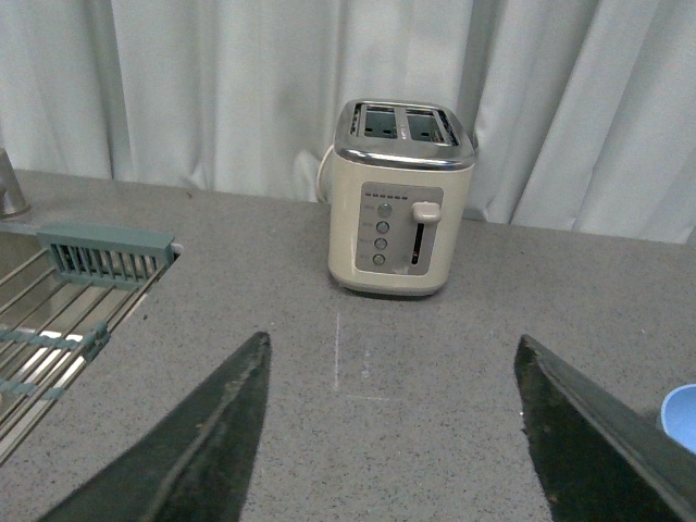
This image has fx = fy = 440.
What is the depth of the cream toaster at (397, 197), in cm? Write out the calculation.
Actual size ≈ 14.3 cm
Endpoints: (331, 193), (465, 202)
Size in pixels = √((465 - 331)² + (202 - 193)²) = 134 px
Depth = focal length × actual size / size in pixels = 440 × 14.3 / 134 = 47.0 cm
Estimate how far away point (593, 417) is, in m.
0.072
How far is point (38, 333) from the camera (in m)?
0.526
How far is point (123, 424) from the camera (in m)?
0.367
